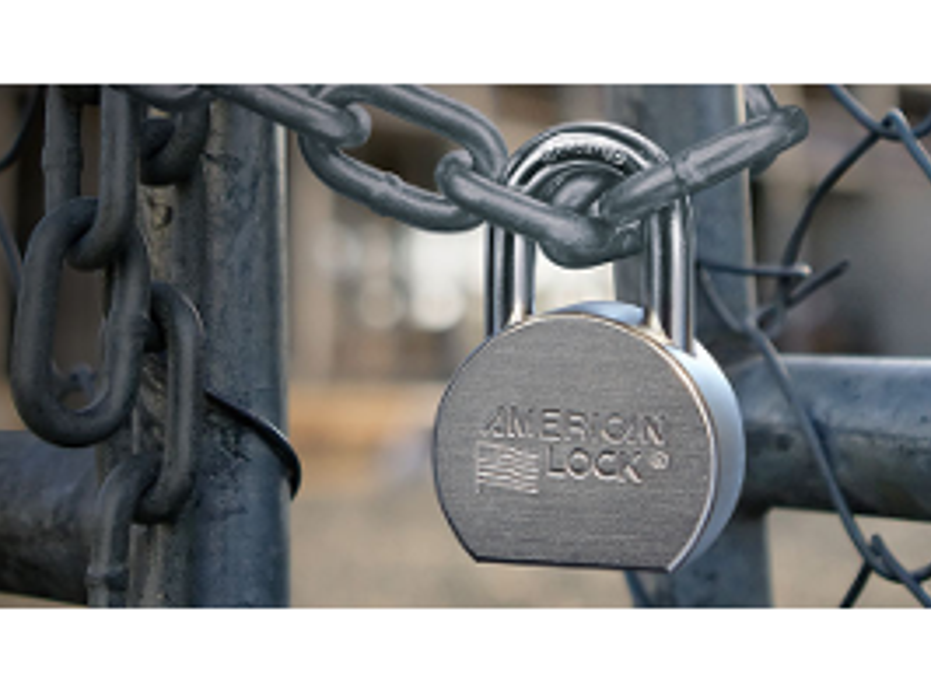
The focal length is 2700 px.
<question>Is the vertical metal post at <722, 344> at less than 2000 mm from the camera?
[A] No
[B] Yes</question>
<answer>[B] Yes</answer>
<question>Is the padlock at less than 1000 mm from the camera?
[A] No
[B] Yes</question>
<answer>[B] Yes</answer>
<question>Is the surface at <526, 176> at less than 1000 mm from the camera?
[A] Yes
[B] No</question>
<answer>[A] Yes</answer>
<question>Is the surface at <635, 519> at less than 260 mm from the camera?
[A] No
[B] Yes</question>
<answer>[A] No</answer>
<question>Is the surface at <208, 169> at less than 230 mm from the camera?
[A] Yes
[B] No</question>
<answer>[B] No</answer>
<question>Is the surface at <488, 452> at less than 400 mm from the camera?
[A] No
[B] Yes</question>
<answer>[A] No</answer>
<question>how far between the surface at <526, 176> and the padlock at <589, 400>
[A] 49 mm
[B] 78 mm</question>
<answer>[A] 49 mm</answer>
